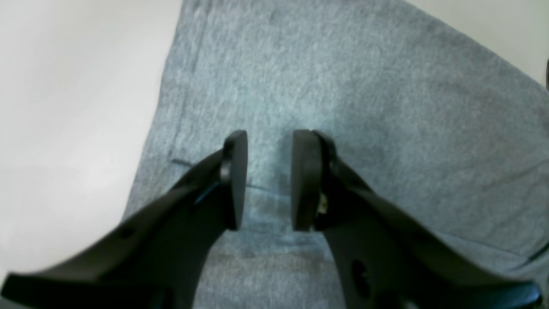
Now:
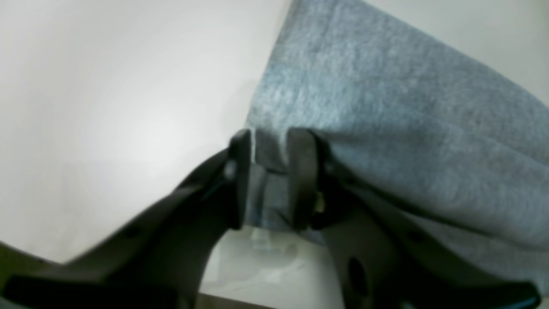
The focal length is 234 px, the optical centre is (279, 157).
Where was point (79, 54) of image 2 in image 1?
out of view
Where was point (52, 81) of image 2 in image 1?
out of view
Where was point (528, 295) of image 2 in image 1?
on the gripper
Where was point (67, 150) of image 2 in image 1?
out of view
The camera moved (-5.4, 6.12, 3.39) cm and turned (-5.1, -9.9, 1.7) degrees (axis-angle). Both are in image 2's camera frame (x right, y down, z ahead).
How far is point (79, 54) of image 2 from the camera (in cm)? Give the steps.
Match in image 1: out of view, so can't triangulate
Depth by eye ≈ 16.1 cm
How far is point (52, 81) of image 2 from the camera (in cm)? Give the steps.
Match in image 1: out of view, so can't triangulate
Depth by eye ≈ 16.2 cm
